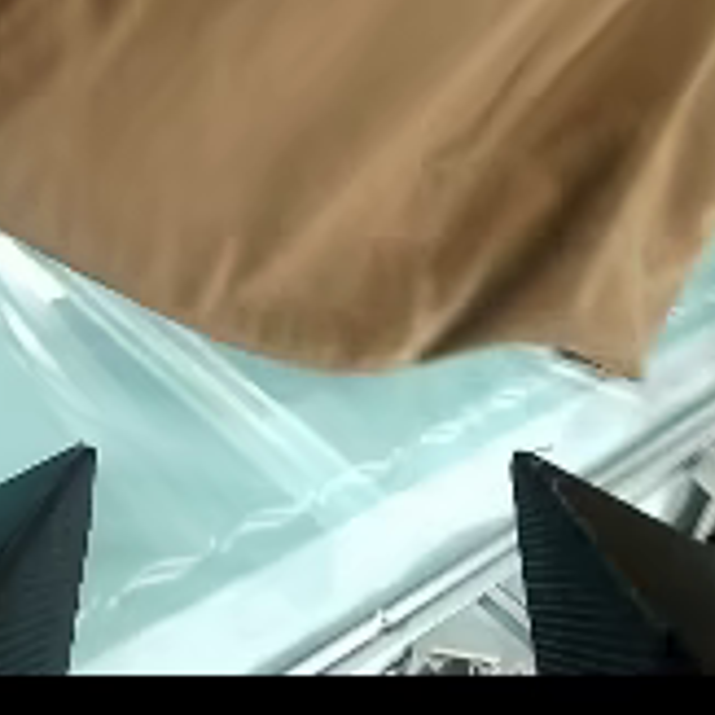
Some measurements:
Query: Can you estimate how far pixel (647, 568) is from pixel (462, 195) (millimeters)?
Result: 192 mm.
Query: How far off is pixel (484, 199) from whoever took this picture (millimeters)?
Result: 281 mm.
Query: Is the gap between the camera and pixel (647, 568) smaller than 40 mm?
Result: No.
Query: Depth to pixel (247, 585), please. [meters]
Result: 0.300 m.
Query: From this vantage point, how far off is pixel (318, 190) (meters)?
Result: 0.233 m.
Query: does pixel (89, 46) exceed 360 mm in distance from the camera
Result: No.
